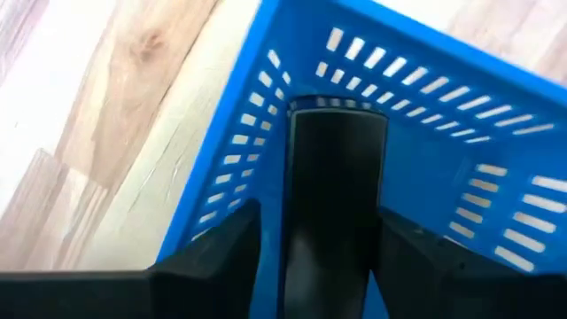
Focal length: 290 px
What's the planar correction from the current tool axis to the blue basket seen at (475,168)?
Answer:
Right by 3.1 inches and up by 0.3 inches
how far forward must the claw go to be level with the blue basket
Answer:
1.1 inches
